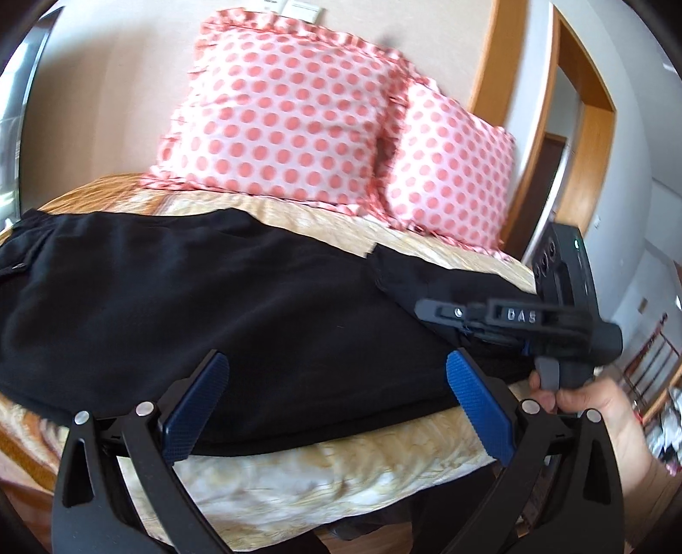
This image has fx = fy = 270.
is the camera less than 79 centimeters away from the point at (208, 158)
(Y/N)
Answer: Y
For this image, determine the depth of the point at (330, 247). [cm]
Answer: 31.3 centimeters
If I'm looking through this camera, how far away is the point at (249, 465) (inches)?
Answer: 3.6 inches
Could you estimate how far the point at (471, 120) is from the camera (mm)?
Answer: 563 millimeters
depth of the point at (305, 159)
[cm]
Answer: 47.8 centimeters
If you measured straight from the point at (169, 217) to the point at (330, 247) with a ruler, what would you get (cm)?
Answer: 19.8 centimeters
